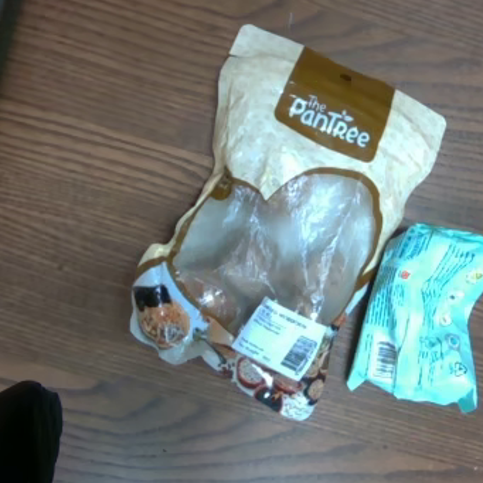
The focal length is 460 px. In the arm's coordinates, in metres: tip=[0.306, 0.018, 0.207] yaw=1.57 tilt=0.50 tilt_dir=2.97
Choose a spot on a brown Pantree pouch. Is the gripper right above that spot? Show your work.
Brown Pantree pouch: at (248, 288)
Where the gripper would land: (242, 313)
Gap right in the picture ≈ 0.004 m
Gap up in the picture ≈ 0.015 m
Picture right, in the arm's axes = (cos(yaw), sin(yaw)) = (cos(1.57), sin(1.57)) = (0.001, 1.000)
Picture up, in the arm's axes = (-sin(yaw), cos(yaw)) = (-1.000, 0.001)
Move = gap right · picture right + gap up · picture up = 0.004 · (0.001, 1.000) + 0.015 · (-1.000, 0.001) = (-0.015, 0.004) m
Goal = tip + move = (0.306, 0.018) + (-0.015, 0.004) = (0.291, 0.022) m
Distance to move = √((-0.015)² + 0.004²) = 0.016 m
Lined up (within 0.02 m)? 0.016 < 0.02, so yes
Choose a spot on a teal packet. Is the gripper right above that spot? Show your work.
Teal packet: at (444, 261)
Where the gripper would land: (242, 313)
Gap right in the picture ≈ 0.125 m
Gap up in the picture ≈ 0.033 m
Picture right, in the arm's axes = (cos(yaw), sin(yaw)) = (cos(1.57), sin(1.57)) = (0.001, 1.000)
Picture up, in the arm's axes = (-sin(yaw), cos(yaw)) = (-1.000, 0.001)
Move = gap right · picture right + gap up · picture up = 0.125 · (0.001, 1.000) + 0.033 · (-1.000, 0.001) = (-0.033, 0.125) m
Goal = tip + move = (0.306, 0.018) + (-0.033, 0.125) = (0.273, 0.143) m
Distance to move = √((-0.033)² + 0.125²) = 0.129 m
Lined up (within 0.02 m)? 0.129 ≥ 0.02, so no
